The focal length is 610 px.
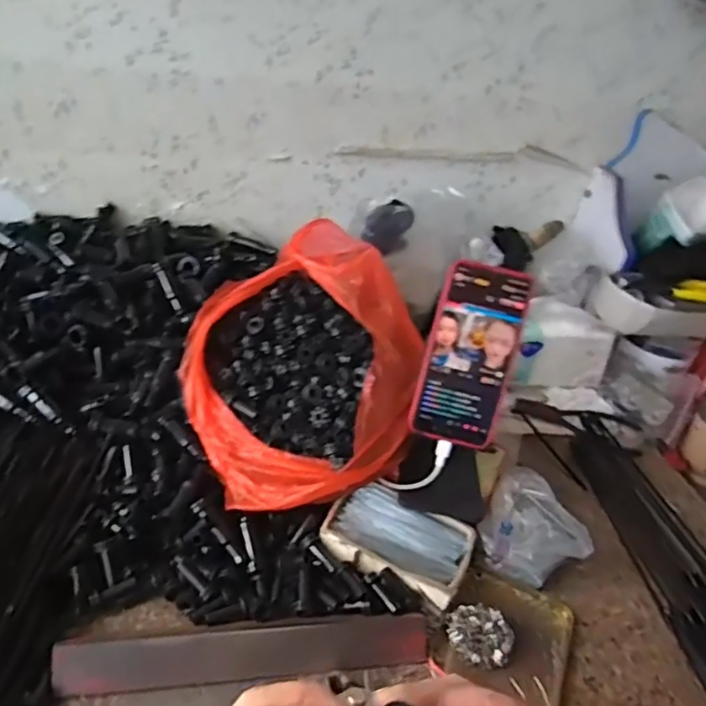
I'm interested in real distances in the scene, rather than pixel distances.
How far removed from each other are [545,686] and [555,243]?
1.895ft

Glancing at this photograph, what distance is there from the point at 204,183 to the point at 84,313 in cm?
25.0

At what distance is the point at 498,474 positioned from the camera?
647 millimetres

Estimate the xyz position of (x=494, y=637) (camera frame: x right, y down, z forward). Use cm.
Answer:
(11.7, 23.9, 51.5)

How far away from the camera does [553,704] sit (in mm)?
489

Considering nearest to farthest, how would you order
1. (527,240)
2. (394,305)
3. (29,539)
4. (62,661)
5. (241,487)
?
(62,661), (29,539), (241,487), (394,305), (527,240)

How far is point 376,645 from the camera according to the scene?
0.495 meters

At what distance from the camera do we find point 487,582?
57.7 cm

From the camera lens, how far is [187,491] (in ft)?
1.779

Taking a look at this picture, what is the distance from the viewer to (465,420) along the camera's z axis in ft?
1.892

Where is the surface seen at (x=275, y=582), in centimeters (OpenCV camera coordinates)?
(-6.9, 20.0, 52.1)

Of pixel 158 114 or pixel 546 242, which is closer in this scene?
pixel 158 114

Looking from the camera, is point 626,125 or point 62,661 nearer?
point 62,661

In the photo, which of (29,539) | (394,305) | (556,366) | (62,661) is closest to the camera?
(62,661)

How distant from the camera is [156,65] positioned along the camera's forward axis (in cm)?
69.7

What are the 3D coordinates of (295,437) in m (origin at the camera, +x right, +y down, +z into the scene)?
(-0.055, 0.079, 0.563)

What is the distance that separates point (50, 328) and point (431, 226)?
475 millimetres

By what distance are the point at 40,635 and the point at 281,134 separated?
61.8 centimetres

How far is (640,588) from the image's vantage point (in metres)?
0.604

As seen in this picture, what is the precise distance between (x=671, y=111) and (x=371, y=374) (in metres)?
0.644

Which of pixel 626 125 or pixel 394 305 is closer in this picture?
pixel 394 305

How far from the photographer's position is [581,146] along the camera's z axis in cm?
91.5

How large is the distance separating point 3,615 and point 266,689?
0.288 meters
